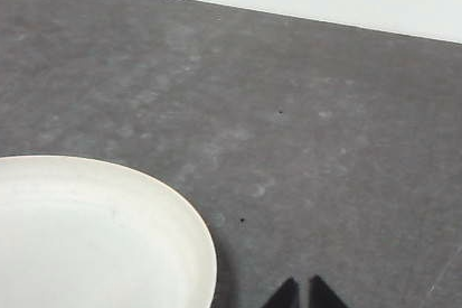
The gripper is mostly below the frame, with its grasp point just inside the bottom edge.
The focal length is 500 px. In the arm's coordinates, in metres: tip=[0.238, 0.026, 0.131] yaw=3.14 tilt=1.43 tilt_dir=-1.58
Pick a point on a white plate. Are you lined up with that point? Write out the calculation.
White plate: pixel (76, 269)
Where the gripper would land if lowered vertically: below the image
Gap right in the image: about -0.115 m
Gap up in the image: about 0.119 m
Image right, in the arm's axes = (cos(yaw), sin(yaw)) = (cos(3.14), sin(3.14)) = (-1.000, 0.002)
Image up, in the arm's axes = (-sin(yaw), cos(yaw)) = (-0.002, -1.000)
Move = gap right * image right + gap up * image up = -0.115 * (-1.000, 0.002) + 0.119 * (-0.002, -1.000) = (0.115, -0.119) m
Goal = tip + move = (0.238, 0.026) + (0.115, -0.119) = (0.353, -0.093) m
Distance to move = sqrt(0.115^2 + (-0.119)^2) = 0.165 m
Lined up (within 0.02 m)? 0.165 >= 0.02, so no
